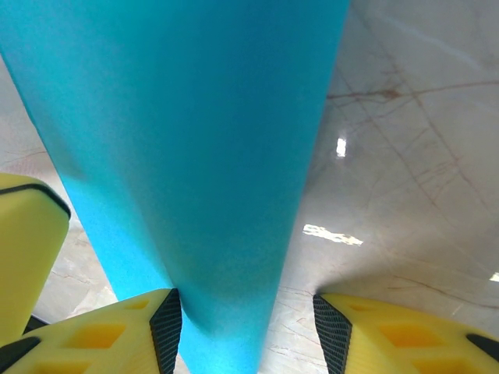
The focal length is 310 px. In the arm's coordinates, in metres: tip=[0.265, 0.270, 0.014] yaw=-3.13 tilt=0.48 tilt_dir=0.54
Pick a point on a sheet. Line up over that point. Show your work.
Sheet: at (196, 117)
Spot straight below the gripper: (254, 295)
Error right in the image ≈ -0.013 m
Error up in the image ≈ 0.058 m
Image right, in the arm's axes = (cos(yaw), sin(yaw)) = (cos(-3.13), sin(-3.13)) = (-1.000, -0.012)
Image up, in the arm's axes = (-sin(yaw), cos(yaw)) = (0.012, -1.000)
Move = error right × image right + error up × image up = -0.013 × (-1.000, -0.012) + 0.058 × (0.012, -1.000) = (0.014, -0.058) m
New position = tip + move = (0.265, 0.270) + (0.014, -0.058) = (0.279, 0.212) m
Length of the move = √(0.014² + (-0.058)²) = 0.060 m
Lined up before moving (within 0.02 m)? 0.060 ≥ 0.02, so no
